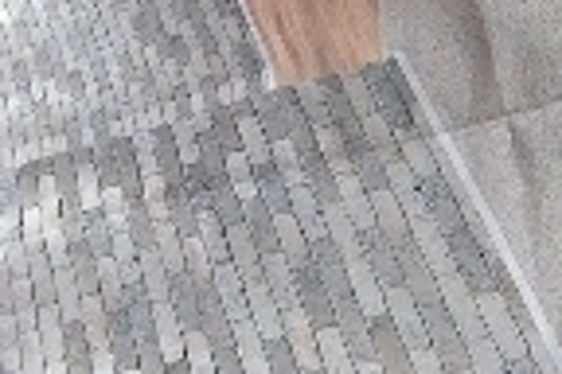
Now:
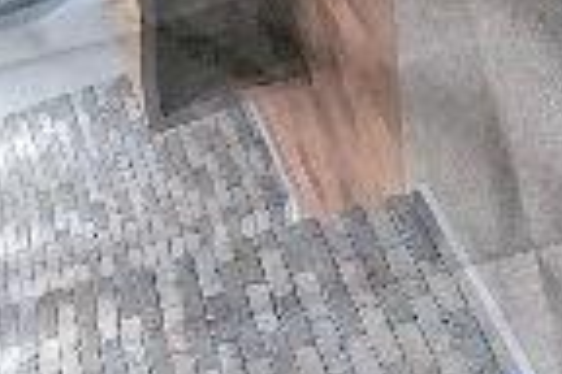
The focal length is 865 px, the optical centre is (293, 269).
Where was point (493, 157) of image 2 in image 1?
[468, 24]
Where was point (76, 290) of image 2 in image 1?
[56, 160]
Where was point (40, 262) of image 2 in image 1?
[19, 133]
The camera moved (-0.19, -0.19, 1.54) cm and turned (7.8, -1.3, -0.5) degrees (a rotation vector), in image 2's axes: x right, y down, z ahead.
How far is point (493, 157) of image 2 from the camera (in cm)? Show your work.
Match in image 1: (468, 24)
Lens distortion: small, but non-square pixels can throw off triangulation
Depth ≈ 55.9 cm
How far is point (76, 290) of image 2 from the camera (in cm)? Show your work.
Match in image 1: (56, 160)
Lens distortion: small, but non-square pixels can throw off triangulation
Depth ≈ 62.7 cm
